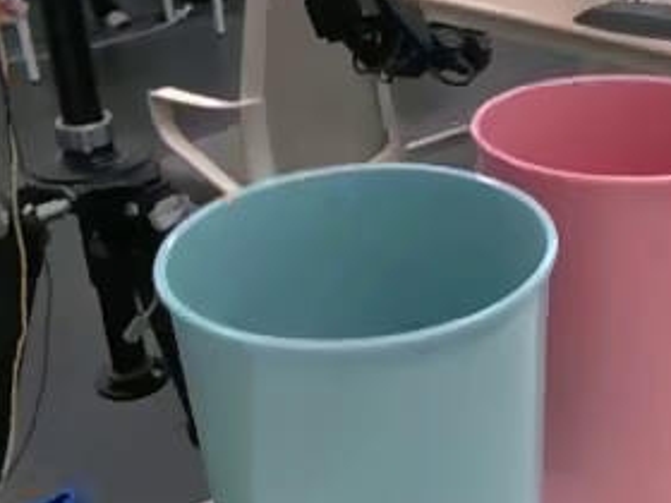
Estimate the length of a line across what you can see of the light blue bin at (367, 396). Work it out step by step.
Actual span: about 13.9 cm
Opposite edges: (204, 455), (540, 455)
Apparent span = 540 - 204 = 336 px
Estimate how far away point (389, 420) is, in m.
0.33
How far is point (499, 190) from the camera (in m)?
0.43
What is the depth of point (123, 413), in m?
2.08
